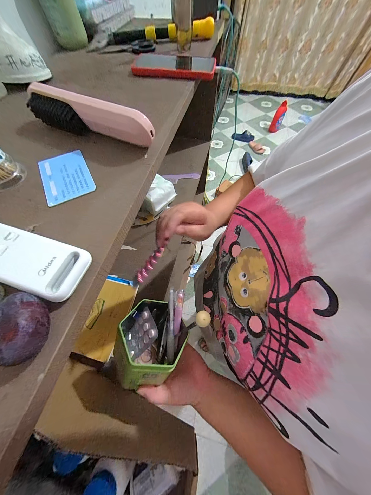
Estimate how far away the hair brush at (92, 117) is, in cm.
20.9
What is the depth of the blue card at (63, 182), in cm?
19.5
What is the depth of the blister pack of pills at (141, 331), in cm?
26.3
